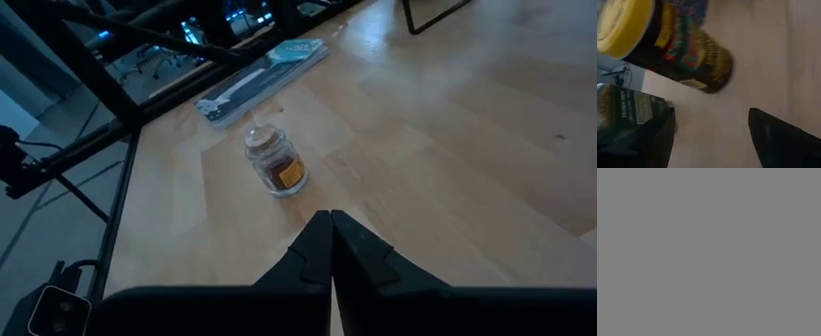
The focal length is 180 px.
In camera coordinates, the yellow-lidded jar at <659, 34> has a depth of 10 centimeters.
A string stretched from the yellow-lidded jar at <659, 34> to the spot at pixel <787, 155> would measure 9 centimeters.
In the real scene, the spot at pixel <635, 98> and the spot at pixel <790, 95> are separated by 13 centimeters, point to point.
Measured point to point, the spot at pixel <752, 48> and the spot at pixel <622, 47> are 11 centimeters apart.
